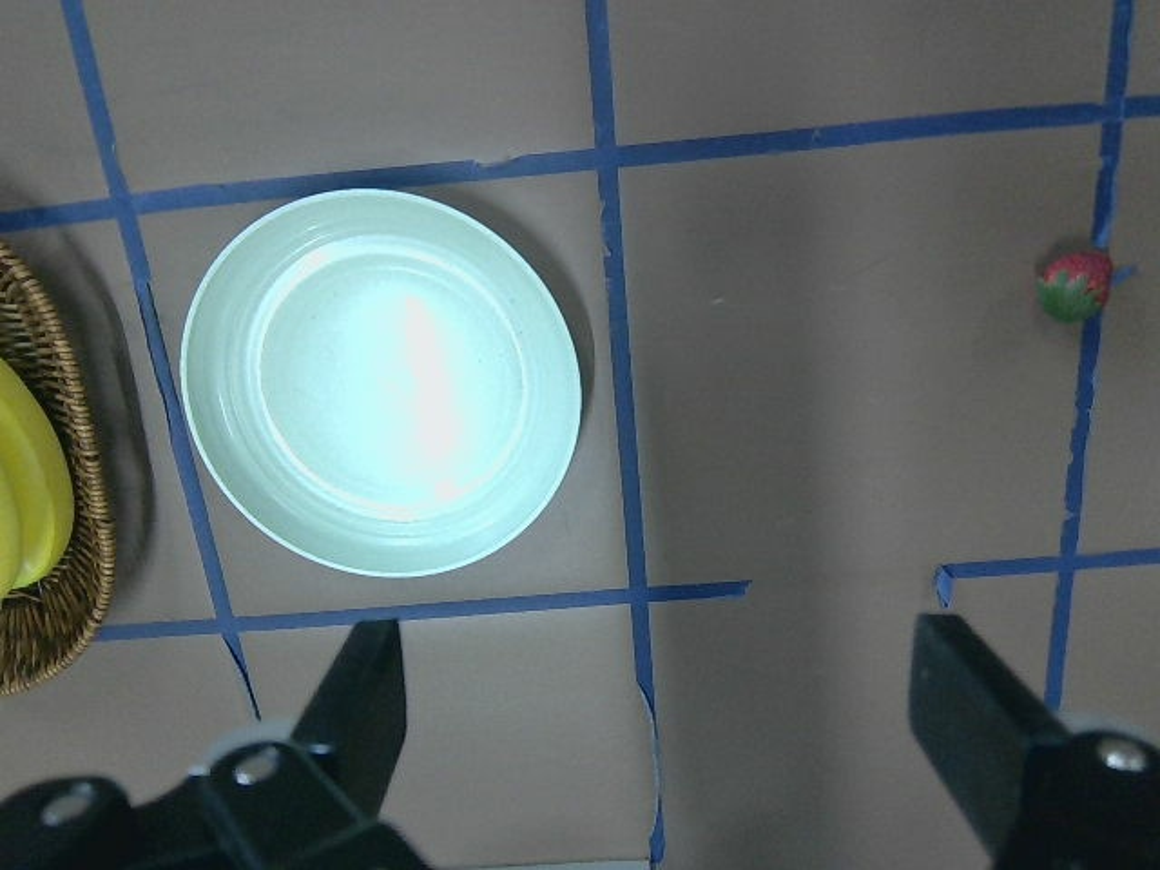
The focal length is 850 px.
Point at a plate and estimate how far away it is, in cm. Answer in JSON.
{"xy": [381, 376], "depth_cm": 43.5}
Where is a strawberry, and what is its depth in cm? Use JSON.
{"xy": [1077, 281], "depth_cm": 39.7}
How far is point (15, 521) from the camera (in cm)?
40.3
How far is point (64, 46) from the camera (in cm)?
39.0
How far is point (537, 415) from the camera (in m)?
0.433
